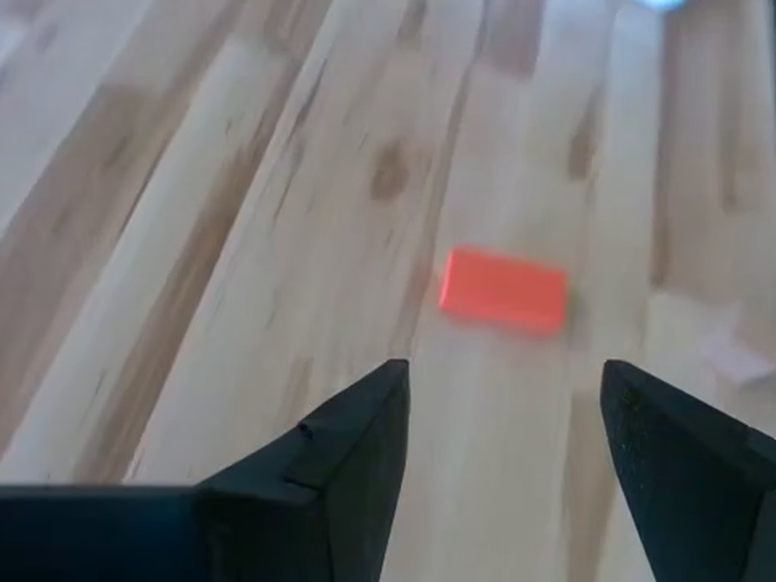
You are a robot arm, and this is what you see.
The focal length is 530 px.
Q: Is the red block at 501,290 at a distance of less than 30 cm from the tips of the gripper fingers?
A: Yes
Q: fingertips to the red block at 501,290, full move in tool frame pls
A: Right: 0.7 cm / down: 3.0 cm / forward: 14.7 cm
